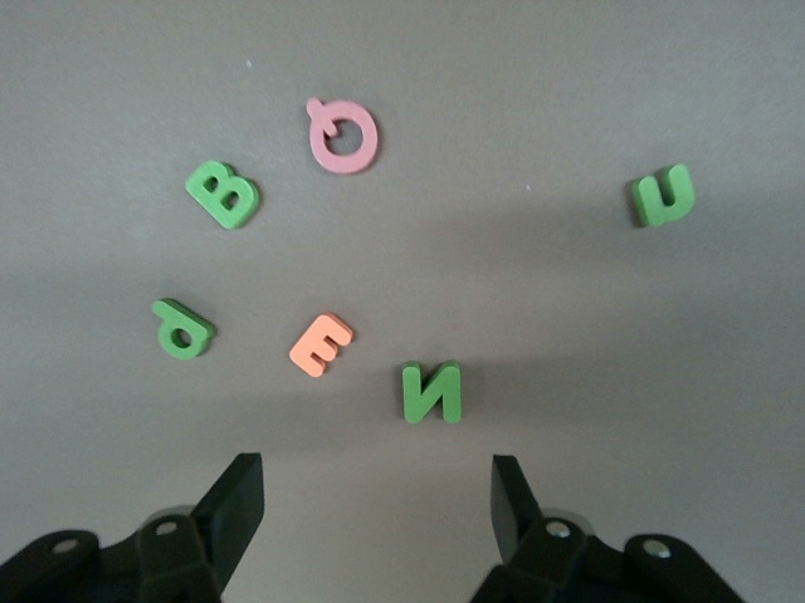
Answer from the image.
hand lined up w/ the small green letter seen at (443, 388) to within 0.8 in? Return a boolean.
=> false
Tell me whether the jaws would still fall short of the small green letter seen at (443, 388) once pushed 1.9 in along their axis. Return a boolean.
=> true
